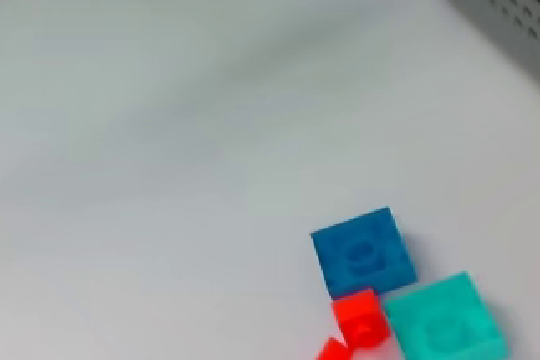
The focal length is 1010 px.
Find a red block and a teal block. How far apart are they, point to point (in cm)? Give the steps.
Red block: at (361, 320), depth ~ 34.9 cm
Teal block: at (443, 325), depth ~ 33.8 cm
Gap in the image plane ~ 2.5 cm
Depth gap = 34.9 - 33.8 = 1.1 cm
Straight-line distance = sqrt(gap in the image plane**2 + depth gap**2) = sqrt(2.5**2 + 1.1**2) = 2.7 cm
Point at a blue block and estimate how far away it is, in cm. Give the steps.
Location: (361, 253)
Opposite edges: (323, 270), (404, 243)
Size in the image = sqrt((404 - 323)**2 + (270 - 243)**2) = 85 px
True size ~ 3.1 cm
Depth = focal length * true size / size in the image = 1010 * 3.1 / 85 = 36.8 cm
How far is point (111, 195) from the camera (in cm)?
48.4
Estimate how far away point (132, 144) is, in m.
0.510
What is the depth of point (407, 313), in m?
0.348
